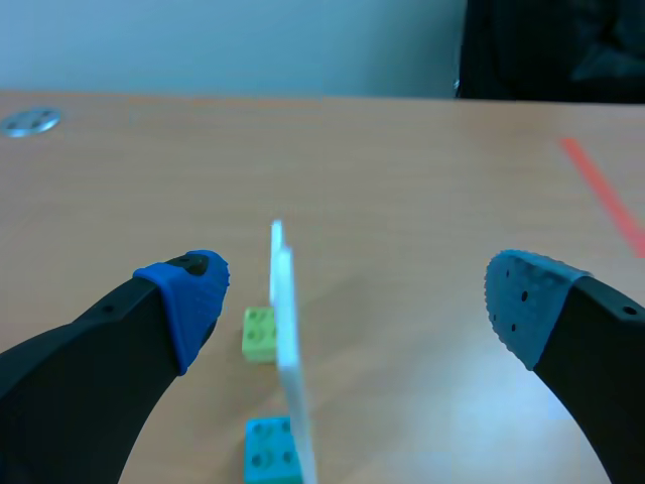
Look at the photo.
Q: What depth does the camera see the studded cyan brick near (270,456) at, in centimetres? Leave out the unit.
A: 21.6
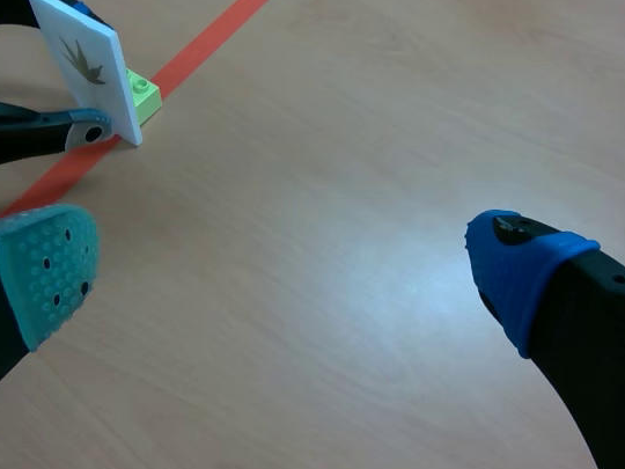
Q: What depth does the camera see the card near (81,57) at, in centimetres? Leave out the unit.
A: 25.2
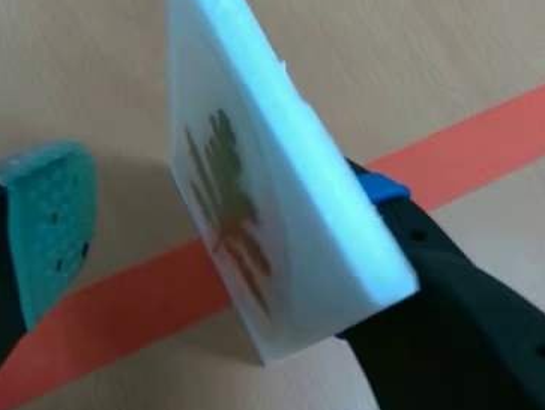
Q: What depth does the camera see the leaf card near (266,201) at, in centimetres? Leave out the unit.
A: 9.0
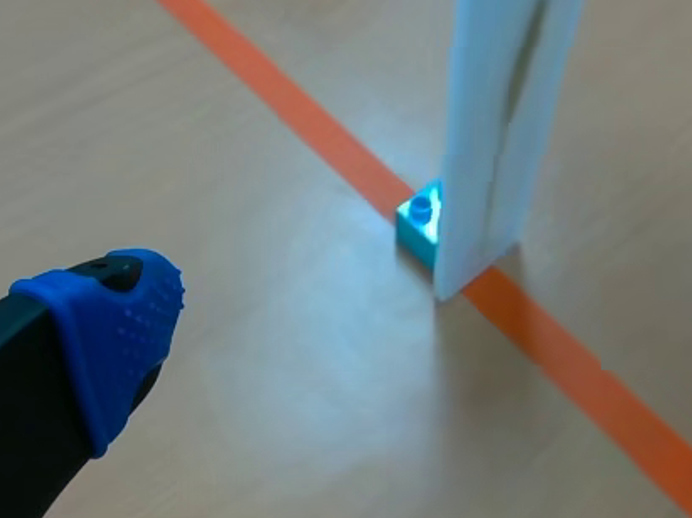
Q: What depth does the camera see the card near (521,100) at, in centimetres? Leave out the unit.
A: 19.3
